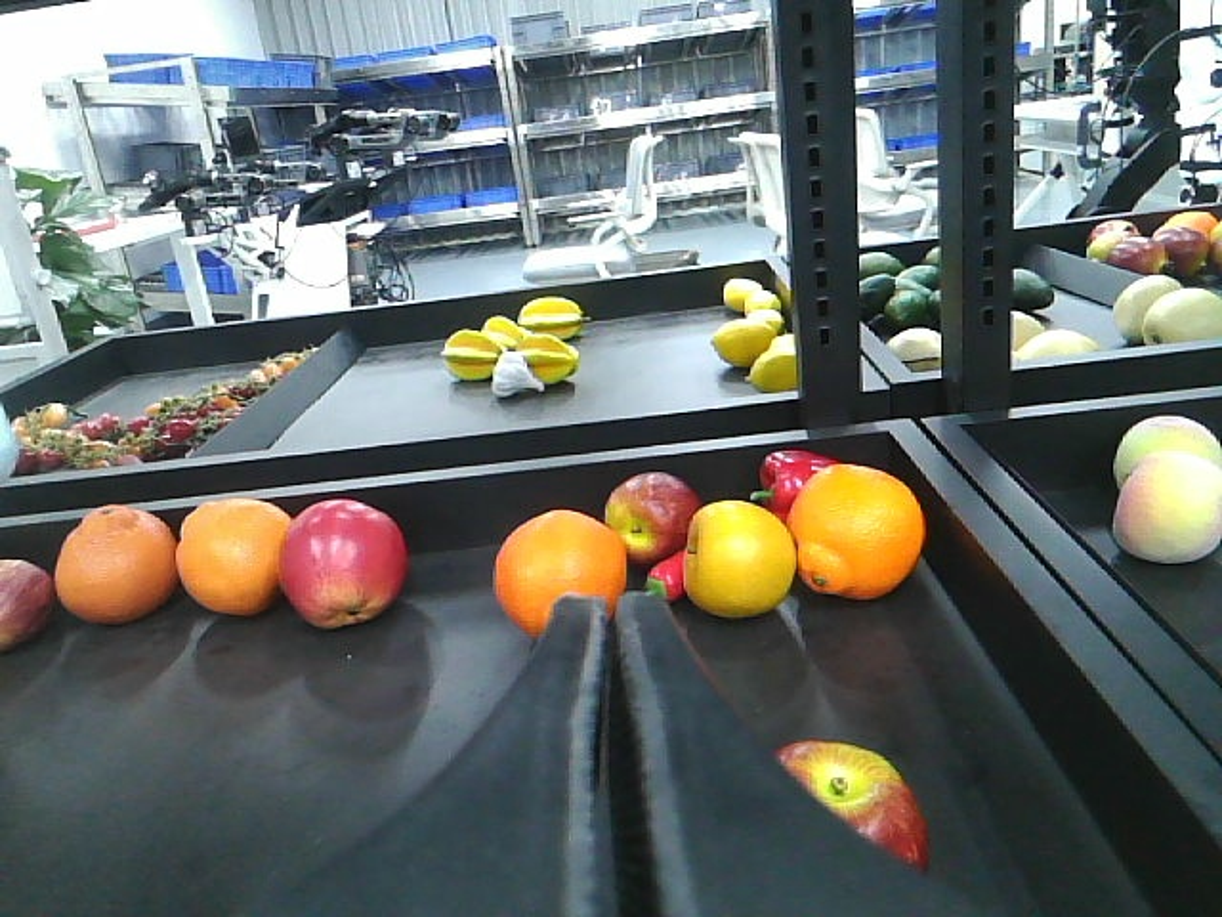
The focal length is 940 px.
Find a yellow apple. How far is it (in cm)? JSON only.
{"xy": [739, 554], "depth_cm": 63.7}
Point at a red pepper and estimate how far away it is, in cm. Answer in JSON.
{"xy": [787, 469], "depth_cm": 75.6}
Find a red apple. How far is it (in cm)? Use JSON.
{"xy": [863, 795], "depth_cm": 39.2}
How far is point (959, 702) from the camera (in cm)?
56.0
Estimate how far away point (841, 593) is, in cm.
65.8
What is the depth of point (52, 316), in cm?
153.4
